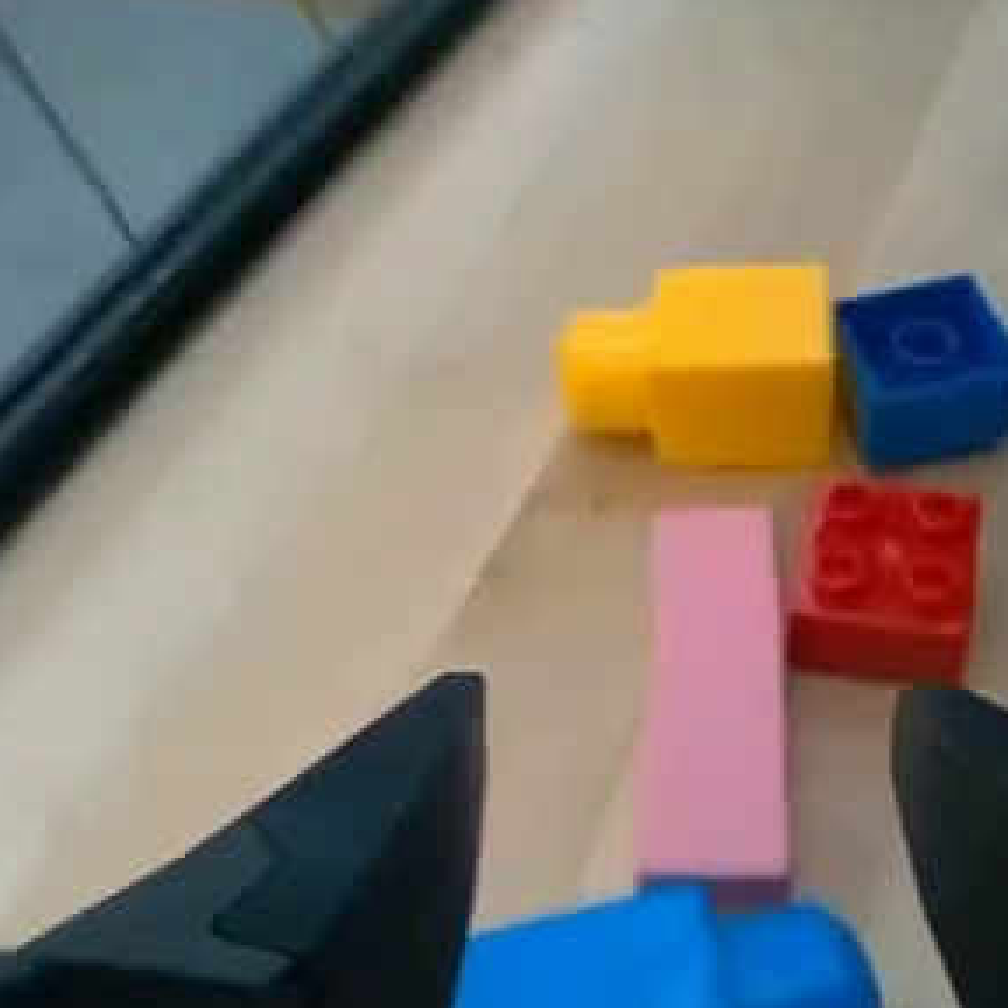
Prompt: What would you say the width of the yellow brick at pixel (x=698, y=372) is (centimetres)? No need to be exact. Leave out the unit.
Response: 6

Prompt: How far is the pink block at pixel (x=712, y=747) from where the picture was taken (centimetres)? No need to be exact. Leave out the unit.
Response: 19

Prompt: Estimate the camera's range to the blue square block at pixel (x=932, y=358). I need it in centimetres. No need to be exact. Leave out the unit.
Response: 24

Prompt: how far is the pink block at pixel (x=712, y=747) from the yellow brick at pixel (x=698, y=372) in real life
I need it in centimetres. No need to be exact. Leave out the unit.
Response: 8

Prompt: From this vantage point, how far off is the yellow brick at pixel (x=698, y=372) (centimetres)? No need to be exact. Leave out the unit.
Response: 23

